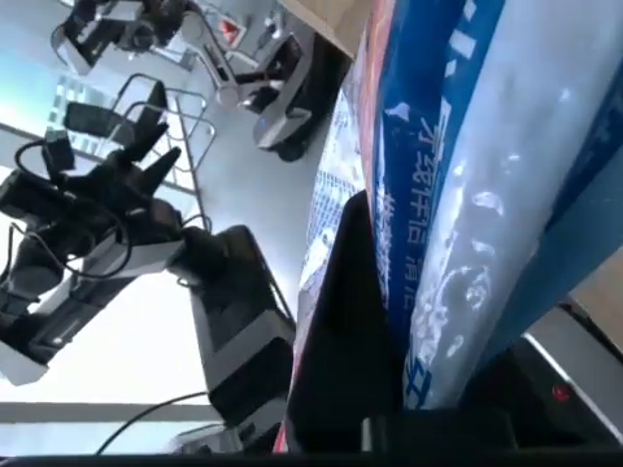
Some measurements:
What distance is the spot at pixel [432, 183] from the camera at? In meters, please. Return JSON.
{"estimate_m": 0.07}
How far is the spot at pixel [46, 88] from where the picture was taken? In meters, please. Return JSON.
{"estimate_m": 3.02}
Tell me which of the spot at pixel [266, 197] and the spot at pixel [140, 38] is more distant from the lens. Return JSON.
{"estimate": "spot at pixel [266, 197]"}
What's the distance from my viewpoint to the spot at pixel [454, 289]? In meters, please. Return JSON.
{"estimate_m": 0.06}
How far off is the spot at pixel [417, 221] from whoever took this picture? In meters, please. Return JSON.
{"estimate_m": 0.07}
What's the depth to the spot at pixel [297, 244]? In meters, please. Return JSON.
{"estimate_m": 1.98}
Estimate, in the real 3D scene, the distance from the spot at pixel [266, 197] to the spot at pixel [140, 38]. In meters, please. Return JSON.
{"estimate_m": 0.97}
